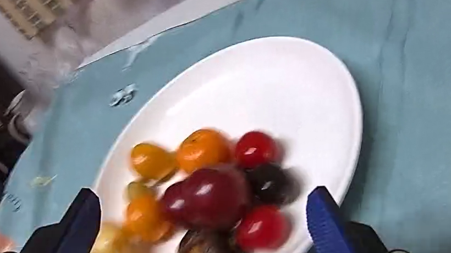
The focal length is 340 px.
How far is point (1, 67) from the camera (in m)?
1.50
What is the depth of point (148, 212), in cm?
24.5
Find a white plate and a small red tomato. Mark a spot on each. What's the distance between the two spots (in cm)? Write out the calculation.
White plate: at (285, 86), depth ≈ 28.3 cm
Small red tomato: at (263, 228), depth ≈ 18.7 cm
Gap in the image plane ≈ 9.4 cm
Depth gap = 28.3 - 18.7 = 9.6 cm
Total distance = sqrt(gap in the image plane^2 + depth gap^2) = sqrt(9.4^2 + 9.6^2) = 13.4 cm
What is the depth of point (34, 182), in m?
0.46
